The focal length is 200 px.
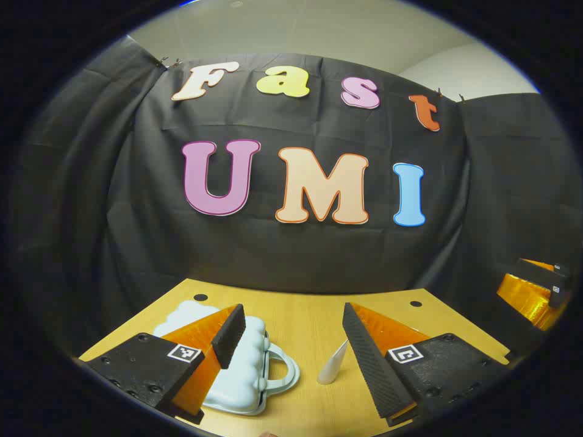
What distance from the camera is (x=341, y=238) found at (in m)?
0.67

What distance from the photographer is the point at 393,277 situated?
686 mm

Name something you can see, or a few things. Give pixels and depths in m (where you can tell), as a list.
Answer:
- small pale blue suitcase [241, 377]
- wooden table [302, 322]: 0.505 m
- white tube [333, 364]

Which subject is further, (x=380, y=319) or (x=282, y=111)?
(x=282, y=111)

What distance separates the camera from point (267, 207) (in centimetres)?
65.5

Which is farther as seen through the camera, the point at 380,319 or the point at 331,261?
the point at 331,261

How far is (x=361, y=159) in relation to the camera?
2.148 ft

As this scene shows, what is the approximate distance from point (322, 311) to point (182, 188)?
706mm

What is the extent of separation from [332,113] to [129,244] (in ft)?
3.53

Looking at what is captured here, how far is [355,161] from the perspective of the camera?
25.76 inches

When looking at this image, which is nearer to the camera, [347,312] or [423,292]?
[347,312]

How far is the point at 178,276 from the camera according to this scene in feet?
2.31

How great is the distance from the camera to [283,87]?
0.63 metres

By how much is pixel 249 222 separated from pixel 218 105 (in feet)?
1.83

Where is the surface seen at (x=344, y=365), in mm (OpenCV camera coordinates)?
(118, 378, 307)

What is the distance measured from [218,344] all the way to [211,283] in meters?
0.74

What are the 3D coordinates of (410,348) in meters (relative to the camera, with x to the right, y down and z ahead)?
(0.054, 0.068, 0.057)

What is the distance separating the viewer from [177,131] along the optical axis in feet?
2.05
